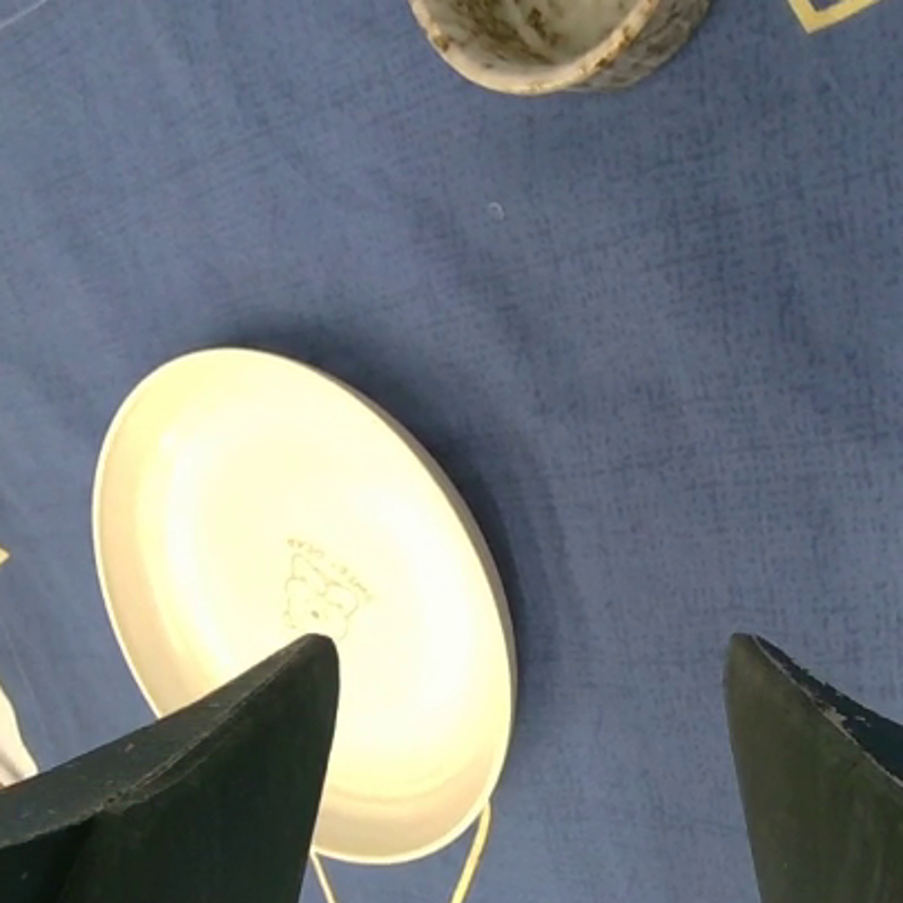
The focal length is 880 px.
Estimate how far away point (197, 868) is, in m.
0.088
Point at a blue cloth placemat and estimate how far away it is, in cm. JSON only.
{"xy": [785, 342], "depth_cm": 22.4}
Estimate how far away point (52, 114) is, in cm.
32.4
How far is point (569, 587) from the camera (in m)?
0.280
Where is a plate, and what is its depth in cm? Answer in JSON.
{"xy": [270, 511], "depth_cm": 33.2}
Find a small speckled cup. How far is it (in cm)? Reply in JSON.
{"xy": [518, 41], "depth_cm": 22.4}
